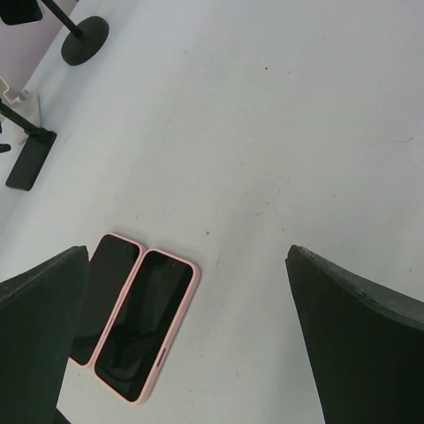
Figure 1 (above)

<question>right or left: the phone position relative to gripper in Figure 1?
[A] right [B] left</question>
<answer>[B]</answer>
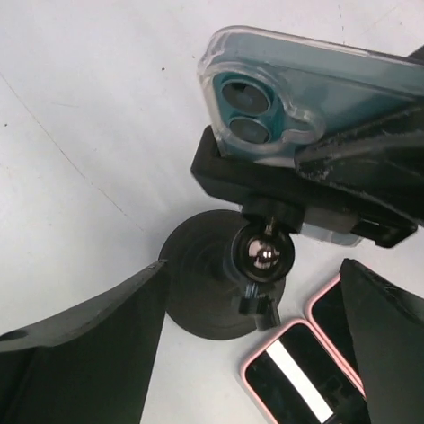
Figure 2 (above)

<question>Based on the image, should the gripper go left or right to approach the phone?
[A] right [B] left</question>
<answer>[A]</answer>
